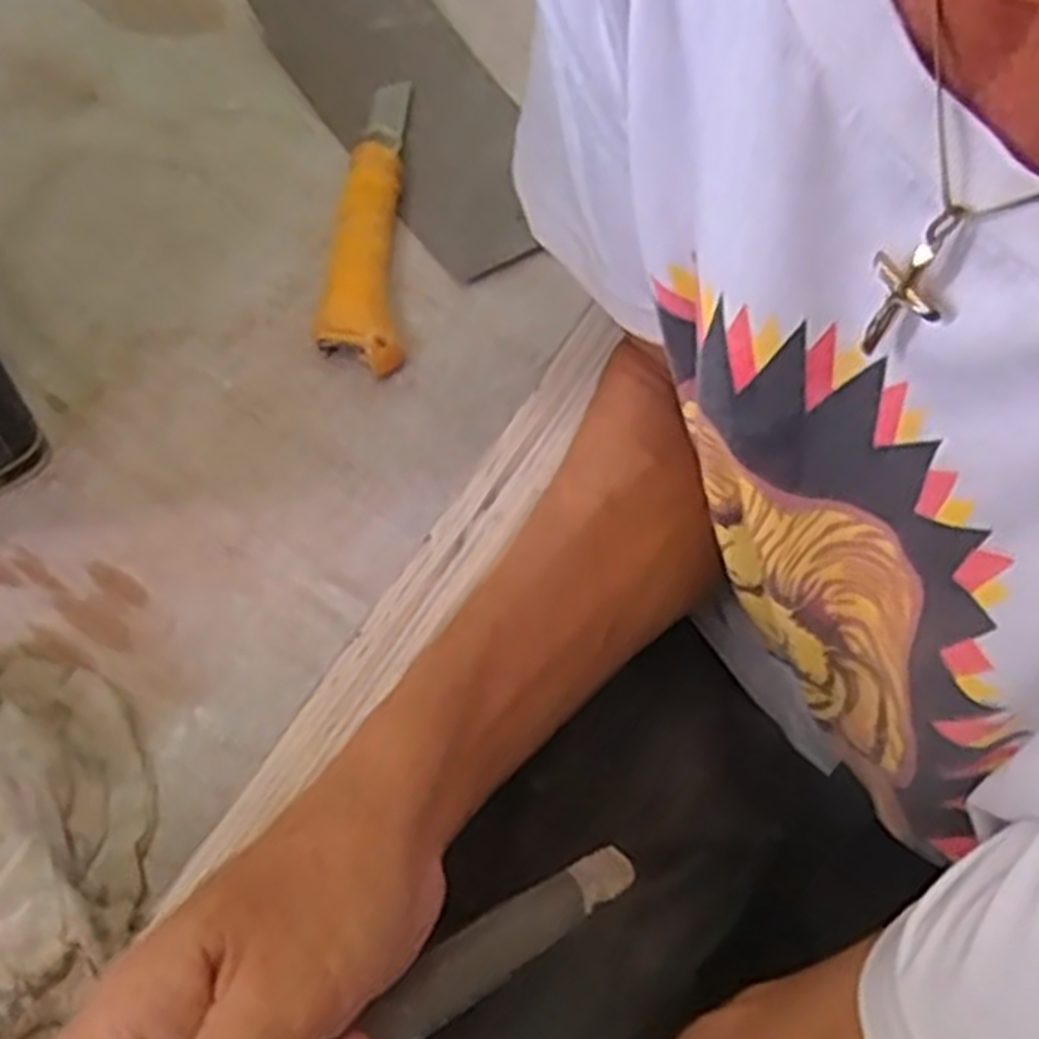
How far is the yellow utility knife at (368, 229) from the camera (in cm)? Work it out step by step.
Edges: (388, 83), (379, 377)
Physical span across the line of sight ≈ 14.5 cm
Span in pixels = √((388 − 379)² + (377 − 83)²) = 294 px
Focal length ≈ 1060 px
Distance from the camera = focal length × physical span / span in pixels = 1060 × 14.5 / 294 = 52.3 cm
